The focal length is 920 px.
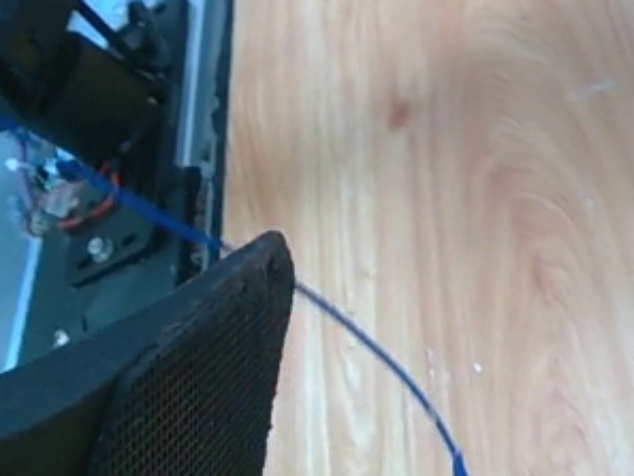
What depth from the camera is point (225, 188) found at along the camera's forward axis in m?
0.516

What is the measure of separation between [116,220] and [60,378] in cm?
46.5

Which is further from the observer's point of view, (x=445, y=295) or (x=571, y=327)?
(x=445, y=295)

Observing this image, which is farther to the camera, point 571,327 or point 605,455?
point 571,327

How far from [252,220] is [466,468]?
19.4 centimetres

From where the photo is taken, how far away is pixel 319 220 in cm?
45.3

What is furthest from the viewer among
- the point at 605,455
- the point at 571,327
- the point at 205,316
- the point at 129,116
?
the point at 129,116

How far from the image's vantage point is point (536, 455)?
32.3cm

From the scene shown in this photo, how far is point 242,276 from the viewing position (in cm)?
12.7

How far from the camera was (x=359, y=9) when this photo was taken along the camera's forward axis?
0.506 metres

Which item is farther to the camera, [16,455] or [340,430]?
[340,430]

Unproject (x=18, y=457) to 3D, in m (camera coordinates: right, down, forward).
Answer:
(-0.021, 0.016, 0.075)

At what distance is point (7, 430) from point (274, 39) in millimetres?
488

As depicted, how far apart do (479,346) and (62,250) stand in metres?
0.310

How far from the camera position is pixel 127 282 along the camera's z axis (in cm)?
52.9

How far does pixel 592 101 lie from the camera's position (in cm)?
36.8

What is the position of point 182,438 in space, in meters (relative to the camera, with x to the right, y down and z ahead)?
(-0.014, 0.021, 0.107)

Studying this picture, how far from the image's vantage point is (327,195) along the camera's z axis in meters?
0.457

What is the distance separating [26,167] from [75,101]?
0.136 metres

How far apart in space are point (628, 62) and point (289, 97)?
8.15 inches

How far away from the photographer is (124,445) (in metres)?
0.093

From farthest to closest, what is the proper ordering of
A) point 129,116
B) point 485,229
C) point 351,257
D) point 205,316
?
point 129,116 → point 351,257 → point 485,229 → point 205,316

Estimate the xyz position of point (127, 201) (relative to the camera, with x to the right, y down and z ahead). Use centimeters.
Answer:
(-10.2, -2.2, 54.9)
